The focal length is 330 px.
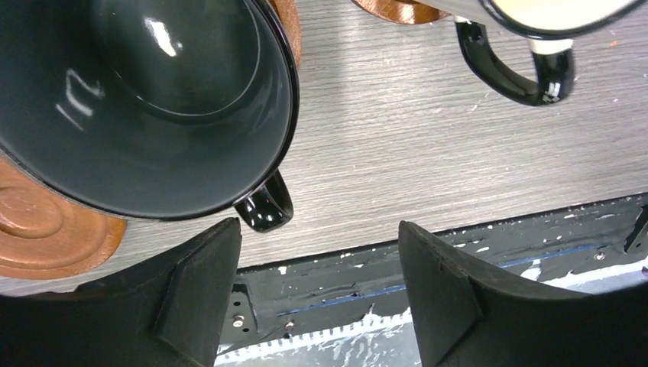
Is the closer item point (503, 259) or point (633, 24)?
point (633, 24)

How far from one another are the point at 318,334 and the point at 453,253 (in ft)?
0.938

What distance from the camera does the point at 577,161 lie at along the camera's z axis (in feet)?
0.935

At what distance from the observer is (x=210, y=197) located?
0.393ft

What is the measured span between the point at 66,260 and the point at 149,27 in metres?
0.169

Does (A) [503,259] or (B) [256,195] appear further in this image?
(A) [503,259]

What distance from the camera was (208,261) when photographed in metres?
0.107

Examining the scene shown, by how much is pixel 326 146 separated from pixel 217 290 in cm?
13.3

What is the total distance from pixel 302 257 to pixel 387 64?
168 mm

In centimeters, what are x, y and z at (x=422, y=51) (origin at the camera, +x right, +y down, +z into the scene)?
(6.0, -8.2, 20.2)

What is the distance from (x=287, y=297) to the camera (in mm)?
306

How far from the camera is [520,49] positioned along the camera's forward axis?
214mm

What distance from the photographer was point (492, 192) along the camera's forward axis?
11.19 inches

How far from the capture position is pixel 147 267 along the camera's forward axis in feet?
0.289

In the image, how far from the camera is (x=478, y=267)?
89 mm

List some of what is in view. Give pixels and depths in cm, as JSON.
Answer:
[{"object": "brown coaster", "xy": [46, 230], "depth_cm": 21.0}, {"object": "dark grey-green cup", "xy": [146, 100], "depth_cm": 17.6}]

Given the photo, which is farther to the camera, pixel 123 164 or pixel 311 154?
pixel 311 154

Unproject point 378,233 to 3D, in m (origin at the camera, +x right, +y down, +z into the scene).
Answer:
(0.047, 0.041, 0.284)
